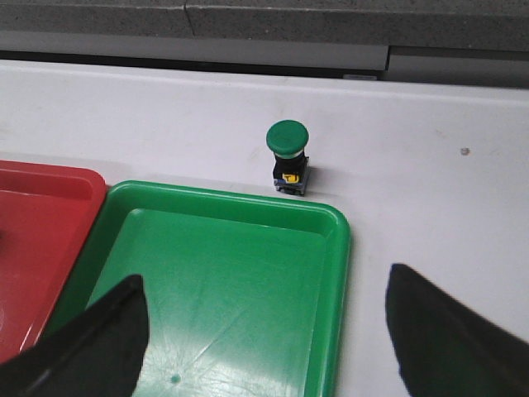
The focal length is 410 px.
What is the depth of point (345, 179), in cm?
42.1
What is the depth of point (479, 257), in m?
0.362
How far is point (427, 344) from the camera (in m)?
0.089
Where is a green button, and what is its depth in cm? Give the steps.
Location: (287, 136)
Endpoints: (266, 138), (307, 138)
Apparent span = 307 - 266 = 41 px
Physical span ~ 3.7 cm
Depth = focal length * physical span / apparent span = 410 * 3.7 / 41 = 37.0 cm
